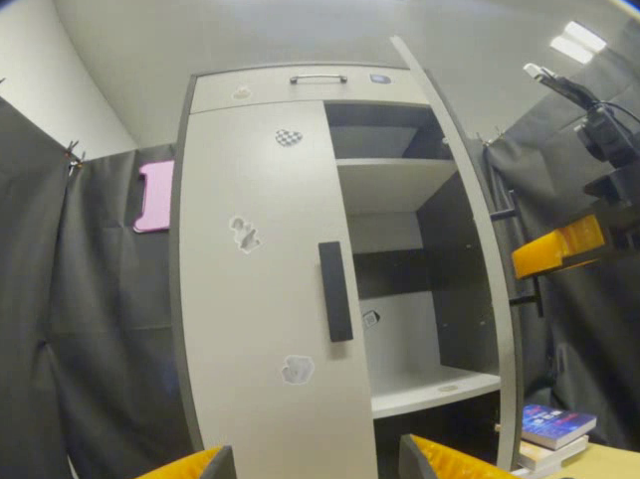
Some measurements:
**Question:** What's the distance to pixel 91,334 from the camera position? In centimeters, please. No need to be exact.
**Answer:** 81

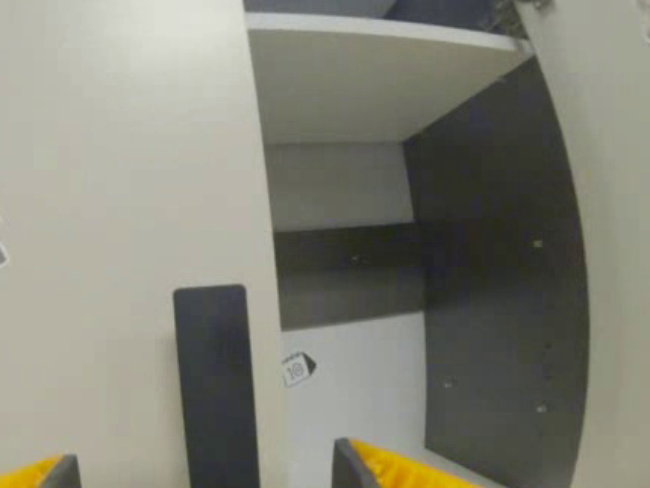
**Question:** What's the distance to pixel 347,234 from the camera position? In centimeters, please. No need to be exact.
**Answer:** 58

